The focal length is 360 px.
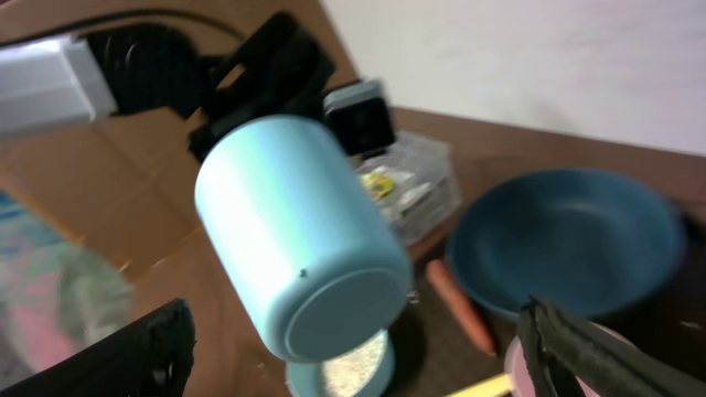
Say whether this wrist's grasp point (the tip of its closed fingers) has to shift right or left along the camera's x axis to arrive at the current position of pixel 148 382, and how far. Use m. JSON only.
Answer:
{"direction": "left", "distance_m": 0.045}

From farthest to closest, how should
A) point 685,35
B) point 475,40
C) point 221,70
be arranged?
point 475,40 → point 685,35 → point 221,70

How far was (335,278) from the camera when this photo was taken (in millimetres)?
109

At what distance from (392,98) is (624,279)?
696 millimetres

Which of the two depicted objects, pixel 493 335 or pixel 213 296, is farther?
pixel 213 296

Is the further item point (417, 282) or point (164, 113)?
point (164, 113)

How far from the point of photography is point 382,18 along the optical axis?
732mm

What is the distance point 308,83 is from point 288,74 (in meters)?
0.017

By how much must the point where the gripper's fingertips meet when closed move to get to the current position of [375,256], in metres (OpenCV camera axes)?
(0.009, -0.016, 0.021)

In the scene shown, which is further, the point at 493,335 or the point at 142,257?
the point at 142,257

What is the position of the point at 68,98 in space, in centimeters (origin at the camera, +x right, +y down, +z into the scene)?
(-18.6, -6.5, 23.4)

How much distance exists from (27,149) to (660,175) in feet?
3.524

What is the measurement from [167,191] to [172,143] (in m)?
0.118

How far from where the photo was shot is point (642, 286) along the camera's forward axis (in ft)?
0.965

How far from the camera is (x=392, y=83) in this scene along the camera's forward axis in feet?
2.858

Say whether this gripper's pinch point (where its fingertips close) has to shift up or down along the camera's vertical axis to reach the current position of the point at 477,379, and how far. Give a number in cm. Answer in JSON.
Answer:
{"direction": "down", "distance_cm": 13.5}

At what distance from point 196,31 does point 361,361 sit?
777 millimetres

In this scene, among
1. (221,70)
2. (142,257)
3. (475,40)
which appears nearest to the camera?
(221,70)

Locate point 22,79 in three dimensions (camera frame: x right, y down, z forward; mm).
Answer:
(-208, -74, 226)

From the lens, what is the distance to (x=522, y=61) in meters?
0.513

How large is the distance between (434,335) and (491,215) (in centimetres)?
15.9

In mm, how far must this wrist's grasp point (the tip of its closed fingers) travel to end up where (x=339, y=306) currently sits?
21

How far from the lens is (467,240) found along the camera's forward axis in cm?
42.1

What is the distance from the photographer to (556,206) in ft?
1.359

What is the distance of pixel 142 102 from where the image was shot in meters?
0.247

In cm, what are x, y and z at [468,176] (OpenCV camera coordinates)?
(18.9, -3.1, 57.0)

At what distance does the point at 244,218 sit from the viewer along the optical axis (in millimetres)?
124
